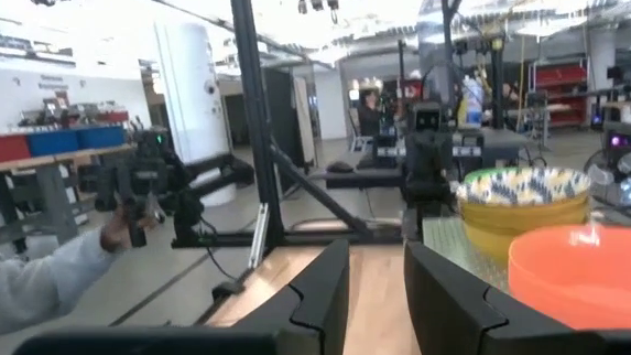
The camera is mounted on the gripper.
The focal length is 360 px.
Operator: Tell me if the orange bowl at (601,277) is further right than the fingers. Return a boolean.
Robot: true
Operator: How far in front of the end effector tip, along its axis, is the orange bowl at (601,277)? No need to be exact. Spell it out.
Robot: twelve centimetres
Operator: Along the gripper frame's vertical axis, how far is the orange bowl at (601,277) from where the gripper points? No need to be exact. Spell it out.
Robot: down nine centimetres
